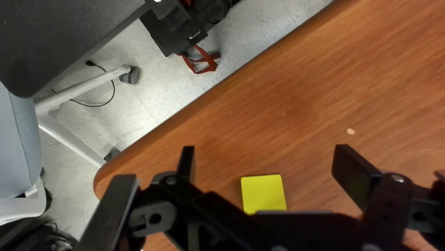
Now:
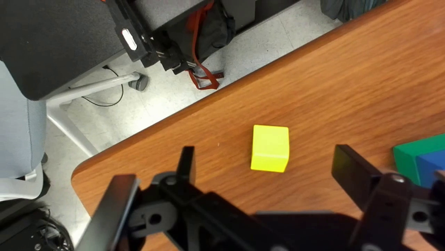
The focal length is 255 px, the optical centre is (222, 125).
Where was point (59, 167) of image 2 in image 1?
[58, 177]
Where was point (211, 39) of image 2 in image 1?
[206, 14]
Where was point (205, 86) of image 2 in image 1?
[202, 69]
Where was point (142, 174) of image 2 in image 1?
hidden
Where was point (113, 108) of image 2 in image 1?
[107, 107]
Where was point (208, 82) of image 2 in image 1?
[205, 64]
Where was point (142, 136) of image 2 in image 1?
[181, 120]
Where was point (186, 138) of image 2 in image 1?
[240, 114]
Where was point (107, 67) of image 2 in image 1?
[93, 63]
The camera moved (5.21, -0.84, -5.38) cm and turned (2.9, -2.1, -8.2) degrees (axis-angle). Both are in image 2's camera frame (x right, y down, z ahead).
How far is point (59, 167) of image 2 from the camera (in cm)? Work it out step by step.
Same point in image 1: (58, 177)
Lens distortion: small
Corrected for the turn = (58, 177) rotated by (-2.9, 2.1, 8.2) degrees = (63, 166)
Parallax in x = 63 - 59 = 4 px, too small to triangulate
Estimated depth ≈ 110.0 cm
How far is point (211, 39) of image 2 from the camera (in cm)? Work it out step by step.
Same point in image 1: (206, 14)
Lens distortion: small
Corrected for the turn = (206, 14) rotated by (-2.9, 2.1, 8.2) degrees = (230, 29)
Parallax in x = 230 - 211 = 19 px
Pixels from centre = 230 - 222 = 8 px
Depth = (focal length × move right - pixels from centre × move ahead) / parallax = (255 × 5.21 - 8 × (-5.38)) / 19 = (1328.55 - (-43.04)) / 19 = 1371.59 / 19 = 72.2 cm
